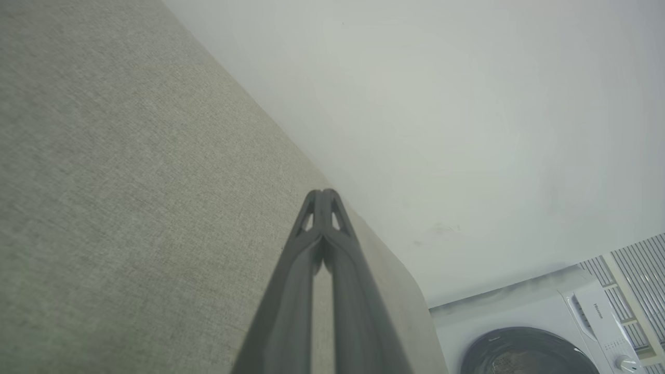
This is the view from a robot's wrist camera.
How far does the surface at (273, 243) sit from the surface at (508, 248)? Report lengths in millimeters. 982 mm.
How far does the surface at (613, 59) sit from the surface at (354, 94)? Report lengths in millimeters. 583 mm.
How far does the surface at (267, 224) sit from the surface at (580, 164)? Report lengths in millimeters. 879 mm.
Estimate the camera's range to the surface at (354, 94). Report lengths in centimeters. 59.2 cm.
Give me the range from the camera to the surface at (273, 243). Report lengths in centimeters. 24.7 cm.
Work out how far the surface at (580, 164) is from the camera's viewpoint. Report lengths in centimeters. 68.8 cm.
